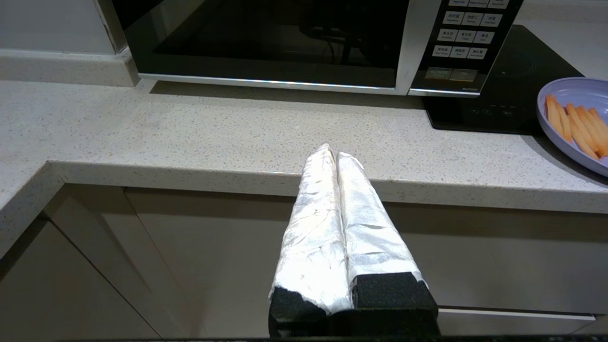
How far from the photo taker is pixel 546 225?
0.389 m

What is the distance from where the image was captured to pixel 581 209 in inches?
13.89

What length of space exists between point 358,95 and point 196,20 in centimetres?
24.4

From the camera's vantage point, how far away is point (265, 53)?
0.404m

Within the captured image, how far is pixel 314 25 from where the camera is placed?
37.4 centimetres

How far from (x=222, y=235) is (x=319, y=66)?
264 millimetres

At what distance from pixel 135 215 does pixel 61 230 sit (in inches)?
3.42

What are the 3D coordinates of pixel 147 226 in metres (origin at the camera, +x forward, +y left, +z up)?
(0.430, 0.218, -0.071)

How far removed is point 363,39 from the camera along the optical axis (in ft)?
1.242

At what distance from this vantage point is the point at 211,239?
0.439 metres

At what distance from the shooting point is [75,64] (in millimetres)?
464

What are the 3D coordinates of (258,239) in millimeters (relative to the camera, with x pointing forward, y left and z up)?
(427, 62, -88)

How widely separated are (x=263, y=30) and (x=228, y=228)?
260 millimetres

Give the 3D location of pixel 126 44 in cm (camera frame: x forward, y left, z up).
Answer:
(47.1, 27.1, 20.0)

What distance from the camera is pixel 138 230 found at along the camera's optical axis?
1.446ft

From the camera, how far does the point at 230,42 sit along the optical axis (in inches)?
15.65

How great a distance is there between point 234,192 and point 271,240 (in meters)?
0.103

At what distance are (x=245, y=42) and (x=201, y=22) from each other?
0.058 metres
